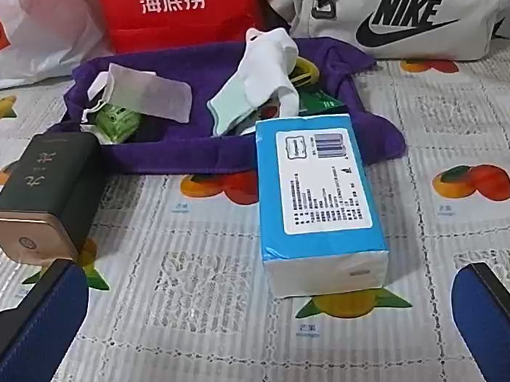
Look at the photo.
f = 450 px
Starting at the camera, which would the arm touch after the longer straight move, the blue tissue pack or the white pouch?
the white pouch
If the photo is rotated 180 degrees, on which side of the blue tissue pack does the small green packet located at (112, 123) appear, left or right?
right
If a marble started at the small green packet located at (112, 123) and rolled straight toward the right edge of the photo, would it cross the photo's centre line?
yes
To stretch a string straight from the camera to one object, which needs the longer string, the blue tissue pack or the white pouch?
the white pouch
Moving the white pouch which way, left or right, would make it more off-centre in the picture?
left
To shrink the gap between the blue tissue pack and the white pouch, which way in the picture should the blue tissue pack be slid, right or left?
left
